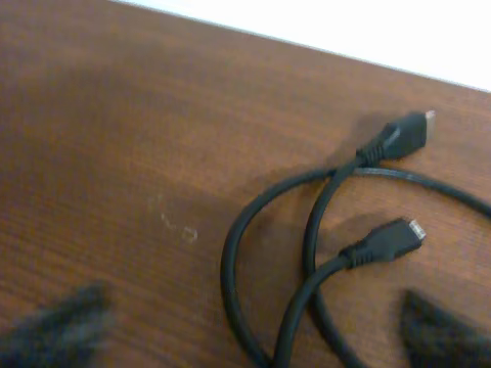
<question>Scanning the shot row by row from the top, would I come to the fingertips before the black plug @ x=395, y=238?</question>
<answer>No.</answer>
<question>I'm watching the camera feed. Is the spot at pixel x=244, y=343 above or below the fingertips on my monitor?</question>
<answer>In the picture, the spot at pixel x=244, y=343 is below the fingertips.</answer>
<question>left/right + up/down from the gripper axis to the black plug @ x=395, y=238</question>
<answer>The in-plane displacement from the gripper axis to the black plug @ x=395, y=238 amounts to 6.7 cm right and 2.3 cm down.</answer>
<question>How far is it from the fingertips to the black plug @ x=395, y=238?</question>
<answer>Right now, the black plug @ x=395, y=238 is 9.6 cm from the gripper tips.</answer>
